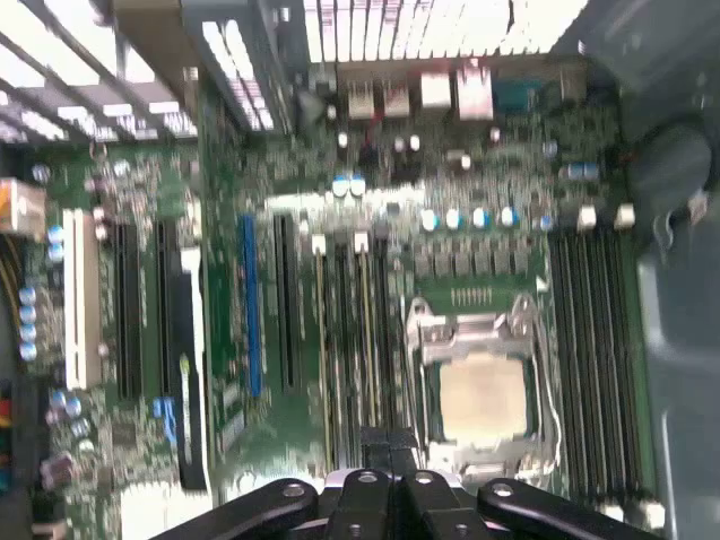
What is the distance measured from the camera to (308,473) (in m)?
0.226

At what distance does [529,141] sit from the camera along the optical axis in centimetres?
24.4

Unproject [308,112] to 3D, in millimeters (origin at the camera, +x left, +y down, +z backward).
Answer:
(28, -84, -238)

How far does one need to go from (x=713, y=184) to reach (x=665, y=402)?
4.30 inches

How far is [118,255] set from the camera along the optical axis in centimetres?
22.4

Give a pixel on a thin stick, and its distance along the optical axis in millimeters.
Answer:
[367,337], 231 millimeters

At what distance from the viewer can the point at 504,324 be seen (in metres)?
0.231

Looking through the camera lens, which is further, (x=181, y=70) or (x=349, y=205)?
(x=349, y=205)

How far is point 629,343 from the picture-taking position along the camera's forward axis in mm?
232

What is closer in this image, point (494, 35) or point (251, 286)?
point (494, 35)

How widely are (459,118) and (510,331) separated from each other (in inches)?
4.33

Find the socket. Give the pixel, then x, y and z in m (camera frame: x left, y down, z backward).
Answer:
(482,395), at (-0.062, 0.064, -0.224)

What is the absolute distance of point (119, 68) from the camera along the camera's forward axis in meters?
0.168

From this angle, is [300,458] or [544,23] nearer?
[544,23]

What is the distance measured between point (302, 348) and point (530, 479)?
0.134 m

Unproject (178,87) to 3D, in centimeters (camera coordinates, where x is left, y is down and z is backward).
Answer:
(7.3, -7.3, -17.9)

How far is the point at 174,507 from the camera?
21.4cm

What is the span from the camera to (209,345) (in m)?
0.160

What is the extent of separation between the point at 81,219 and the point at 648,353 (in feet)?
0.980
